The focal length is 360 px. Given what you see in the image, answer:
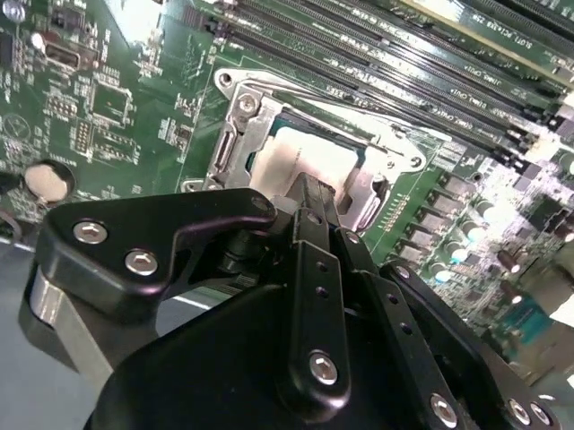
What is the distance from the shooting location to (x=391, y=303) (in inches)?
3.75

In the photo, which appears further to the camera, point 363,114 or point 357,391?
point 363,114

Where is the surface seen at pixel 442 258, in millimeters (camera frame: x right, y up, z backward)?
(86, -25, -195)

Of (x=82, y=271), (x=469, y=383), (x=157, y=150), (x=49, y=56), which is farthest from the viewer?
(x=157, y=150)

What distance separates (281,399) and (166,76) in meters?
0.140

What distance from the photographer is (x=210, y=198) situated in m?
0.106

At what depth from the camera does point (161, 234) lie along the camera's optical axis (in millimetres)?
82

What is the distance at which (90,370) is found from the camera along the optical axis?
0.220ft

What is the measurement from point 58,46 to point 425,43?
0.147 meters

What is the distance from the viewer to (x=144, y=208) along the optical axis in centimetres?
8.7

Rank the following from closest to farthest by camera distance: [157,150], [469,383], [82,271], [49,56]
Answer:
[82,271], [469,383], [49,56], [157,150]

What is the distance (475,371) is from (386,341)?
32mm

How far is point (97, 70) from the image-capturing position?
15.4 cm

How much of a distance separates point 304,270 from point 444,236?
0.416 ft

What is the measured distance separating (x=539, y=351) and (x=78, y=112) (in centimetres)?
27.3

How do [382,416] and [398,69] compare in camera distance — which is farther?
[398,69]

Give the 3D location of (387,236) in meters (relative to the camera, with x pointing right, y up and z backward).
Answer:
(0.054, -0.013, -0.189)

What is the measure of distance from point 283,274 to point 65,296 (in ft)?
0.170

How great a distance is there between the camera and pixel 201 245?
9.9cm

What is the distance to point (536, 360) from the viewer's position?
0.198 m

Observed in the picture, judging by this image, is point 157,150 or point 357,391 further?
point 157,150

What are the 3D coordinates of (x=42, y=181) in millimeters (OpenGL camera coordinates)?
(-119, 15, -173)

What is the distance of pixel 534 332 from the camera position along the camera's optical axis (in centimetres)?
20.4
